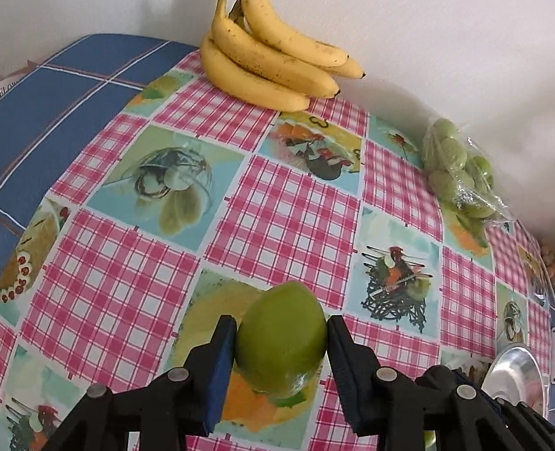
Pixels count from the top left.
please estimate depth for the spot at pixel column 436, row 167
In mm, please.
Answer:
That's 321 millimeters.
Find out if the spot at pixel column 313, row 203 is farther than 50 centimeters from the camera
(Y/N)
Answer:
N
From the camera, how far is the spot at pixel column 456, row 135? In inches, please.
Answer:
The depth is 12.4 inches.
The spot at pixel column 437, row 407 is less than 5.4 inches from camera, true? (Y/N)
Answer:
Y
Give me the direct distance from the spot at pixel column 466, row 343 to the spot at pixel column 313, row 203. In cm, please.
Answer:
roughly 23.5 centimeters
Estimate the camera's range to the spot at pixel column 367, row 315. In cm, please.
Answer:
Looks like 22.2 centimeters.
